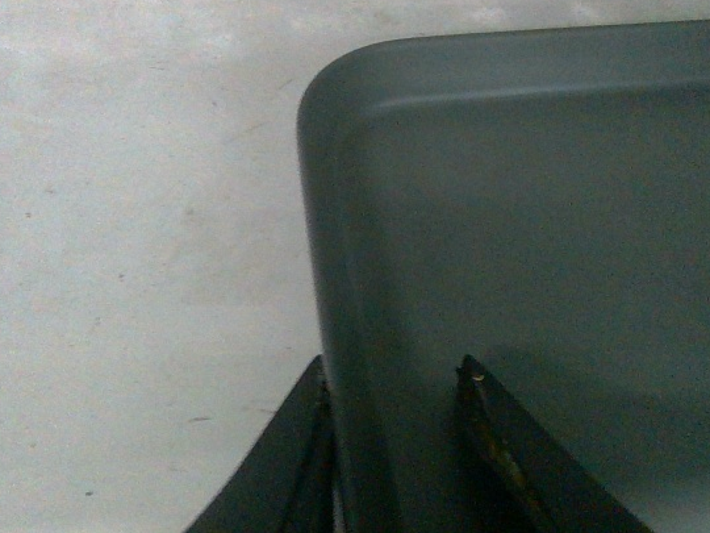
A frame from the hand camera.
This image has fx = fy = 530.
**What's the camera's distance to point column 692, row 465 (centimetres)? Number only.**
9.5

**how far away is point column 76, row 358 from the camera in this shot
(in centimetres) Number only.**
10.7

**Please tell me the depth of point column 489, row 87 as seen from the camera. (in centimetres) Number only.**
15.1

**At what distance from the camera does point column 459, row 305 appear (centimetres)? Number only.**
11.2

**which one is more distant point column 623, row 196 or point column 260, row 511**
point column 623, row 196

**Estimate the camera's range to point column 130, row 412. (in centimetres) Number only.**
10.0

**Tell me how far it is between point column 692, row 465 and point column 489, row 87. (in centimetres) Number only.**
10.6

